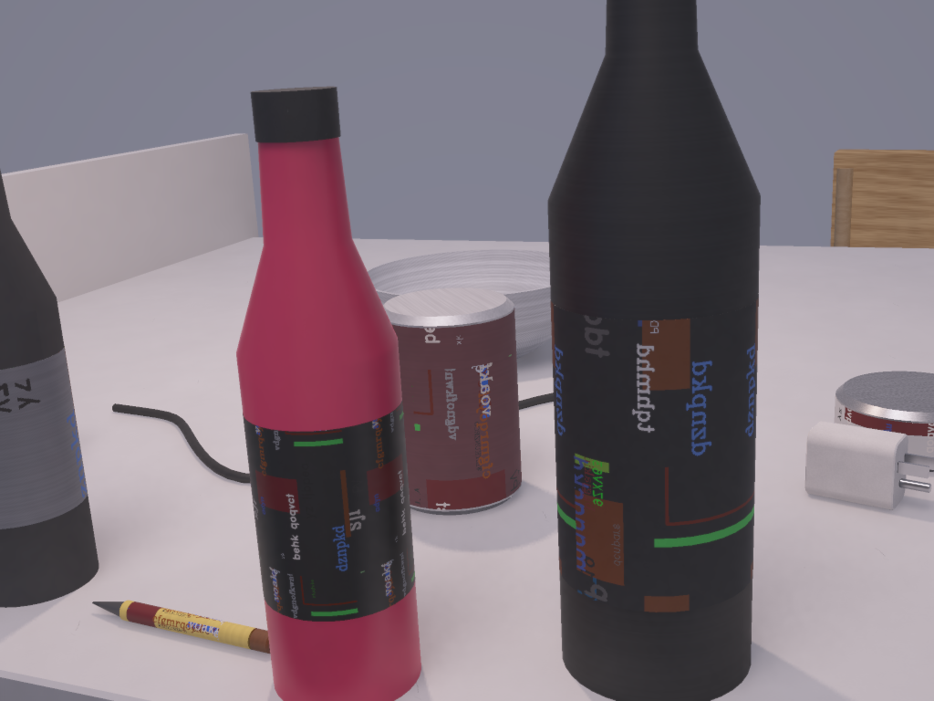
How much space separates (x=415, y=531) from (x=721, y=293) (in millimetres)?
255

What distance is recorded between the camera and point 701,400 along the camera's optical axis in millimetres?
378

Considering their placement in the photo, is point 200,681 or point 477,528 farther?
point 477,528

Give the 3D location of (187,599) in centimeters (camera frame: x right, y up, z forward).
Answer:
(-13.1, -11.6, 51.1)

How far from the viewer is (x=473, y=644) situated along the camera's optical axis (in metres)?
0.460

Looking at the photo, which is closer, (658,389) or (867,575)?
(658,389)

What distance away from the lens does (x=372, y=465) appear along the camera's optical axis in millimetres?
396

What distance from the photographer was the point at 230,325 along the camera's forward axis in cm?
102.3

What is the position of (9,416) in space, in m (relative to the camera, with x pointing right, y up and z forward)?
(-0.205, -0.030, 0.490)

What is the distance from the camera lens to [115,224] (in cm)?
123.9

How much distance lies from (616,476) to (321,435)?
10.6 cm

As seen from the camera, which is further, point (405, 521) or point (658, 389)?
point (405, 521)

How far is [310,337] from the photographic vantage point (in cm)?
37.9

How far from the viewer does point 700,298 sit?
368 millimetres

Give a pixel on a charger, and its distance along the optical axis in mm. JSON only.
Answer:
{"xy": [862, 465], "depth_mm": 562}

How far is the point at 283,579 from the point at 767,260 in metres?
0.884

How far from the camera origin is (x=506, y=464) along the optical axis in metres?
0.588

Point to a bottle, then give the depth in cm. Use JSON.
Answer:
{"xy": [324, 426], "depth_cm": 38.4}

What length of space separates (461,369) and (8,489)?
0.222 meters
